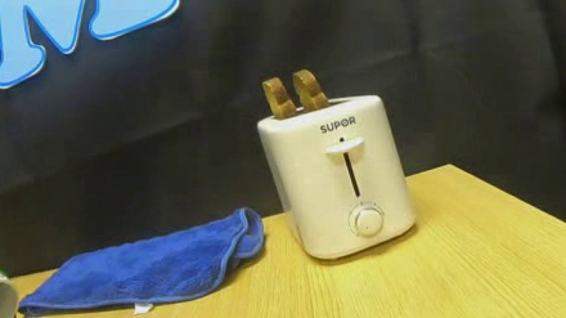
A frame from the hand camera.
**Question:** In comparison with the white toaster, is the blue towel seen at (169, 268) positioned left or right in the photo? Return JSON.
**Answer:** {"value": "left"}

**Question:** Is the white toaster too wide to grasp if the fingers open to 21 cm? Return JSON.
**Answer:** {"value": false}

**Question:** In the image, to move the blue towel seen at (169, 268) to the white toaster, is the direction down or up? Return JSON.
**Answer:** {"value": "up"}

